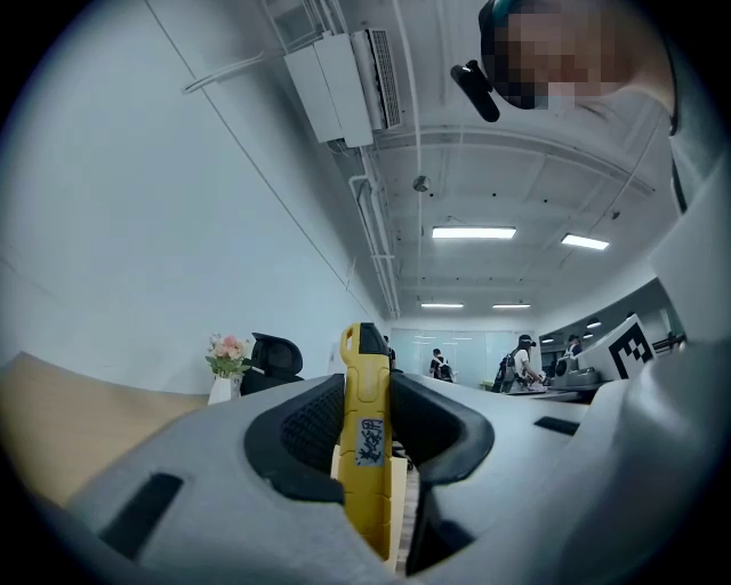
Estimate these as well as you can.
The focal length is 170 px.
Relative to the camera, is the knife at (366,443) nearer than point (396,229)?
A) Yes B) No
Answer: A
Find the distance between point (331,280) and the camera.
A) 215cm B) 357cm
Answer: A
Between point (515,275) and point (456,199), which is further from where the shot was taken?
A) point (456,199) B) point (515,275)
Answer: B
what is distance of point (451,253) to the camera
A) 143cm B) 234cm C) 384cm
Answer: C
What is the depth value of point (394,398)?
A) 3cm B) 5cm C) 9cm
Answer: C
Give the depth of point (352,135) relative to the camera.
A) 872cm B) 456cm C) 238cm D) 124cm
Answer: D
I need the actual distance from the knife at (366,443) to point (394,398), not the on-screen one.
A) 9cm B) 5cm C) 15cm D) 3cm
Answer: D
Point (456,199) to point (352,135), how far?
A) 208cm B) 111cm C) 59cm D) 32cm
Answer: A
